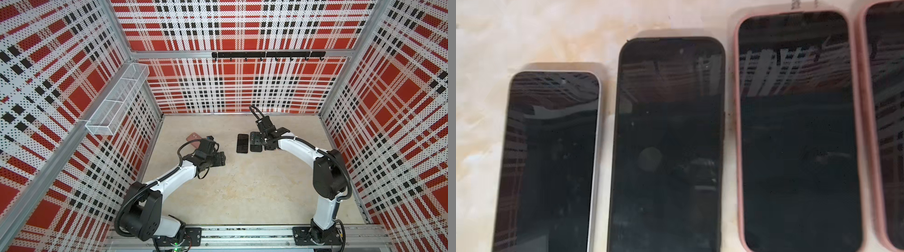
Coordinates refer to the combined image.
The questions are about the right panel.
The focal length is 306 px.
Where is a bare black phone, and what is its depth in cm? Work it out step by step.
Location: (665, 158)
Edge pixels: (613, 155), (722, 158)
Span in pixels = √((722 - 613)² + (158 - 155)²) = 109 px
Actual span ≈ 7.4 cm
Distance from the camera = focal length × actual span / span in pixels = 306 × 7.4 / 109 = 20.8 cm
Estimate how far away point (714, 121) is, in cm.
20.3
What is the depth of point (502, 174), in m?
0.220
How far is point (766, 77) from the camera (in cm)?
20.1
